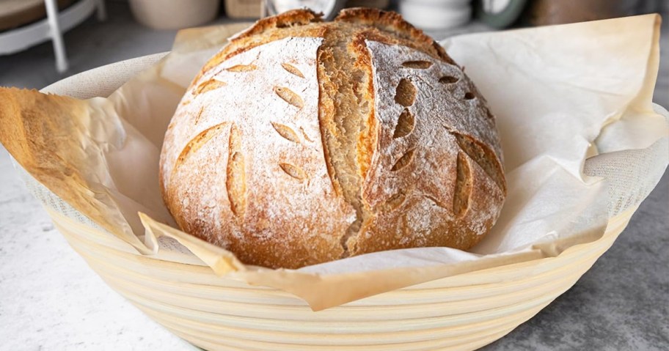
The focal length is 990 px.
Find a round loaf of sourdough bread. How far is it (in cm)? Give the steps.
Pixel: (333, 143)
Edges: (163, 146), (497, 141)
Size in pixels = √((497 - 163)² + (146 - 141)²) = 334 px
True size ≈ 19.5 cm
Depth = focal length · true size / size in pixels = 990 · 19.5 / 334 = 57.8 cm
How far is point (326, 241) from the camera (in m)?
0.554
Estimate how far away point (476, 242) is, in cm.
59.1
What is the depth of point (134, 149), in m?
0.655
